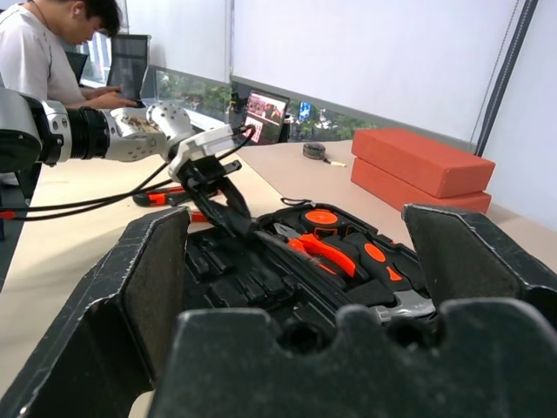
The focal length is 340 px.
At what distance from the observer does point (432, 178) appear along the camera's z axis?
1.759ft

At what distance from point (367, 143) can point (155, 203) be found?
401mm

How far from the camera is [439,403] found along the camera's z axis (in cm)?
3.9

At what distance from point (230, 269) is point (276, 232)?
0.091 m

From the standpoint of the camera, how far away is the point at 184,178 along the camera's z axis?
40.6 centimetres

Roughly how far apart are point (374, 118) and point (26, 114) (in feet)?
3.009

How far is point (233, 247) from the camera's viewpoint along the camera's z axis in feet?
1.297

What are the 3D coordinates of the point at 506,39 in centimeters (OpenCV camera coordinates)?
(49.7, -36.0, 72.9)

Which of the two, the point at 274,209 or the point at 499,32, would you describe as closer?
the point at 274,209

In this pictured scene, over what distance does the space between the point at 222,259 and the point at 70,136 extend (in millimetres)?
201

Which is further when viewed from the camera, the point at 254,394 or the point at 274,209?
the point at 274,209

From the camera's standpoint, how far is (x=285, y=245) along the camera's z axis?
1.287 ft

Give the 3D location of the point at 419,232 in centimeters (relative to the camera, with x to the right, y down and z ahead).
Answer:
(3.9, 0.7, 9.4)

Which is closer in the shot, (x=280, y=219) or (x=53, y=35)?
(x=280, y=219)

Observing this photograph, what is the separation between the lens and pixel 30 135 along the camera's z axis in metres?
0.303

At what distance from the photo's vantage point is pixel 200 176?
401 millimetres

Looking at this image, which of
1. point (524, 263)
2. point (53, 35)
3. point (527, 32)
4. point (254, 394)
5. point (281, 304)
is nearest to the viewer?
point (254, 394)

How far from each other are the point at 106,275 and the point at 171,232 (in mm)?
24

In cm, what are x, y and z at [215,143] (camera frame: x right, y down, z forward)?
(-6.9, -7.5, 39.7)

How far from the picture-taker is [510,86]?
730 mm

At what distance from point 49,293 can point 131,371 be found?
35.0cm

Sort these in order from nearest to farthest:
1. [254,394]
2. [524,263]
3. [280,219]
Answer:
[254,394]
[524,263]
[280,219]

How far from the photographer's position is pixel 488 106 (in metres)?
0.766
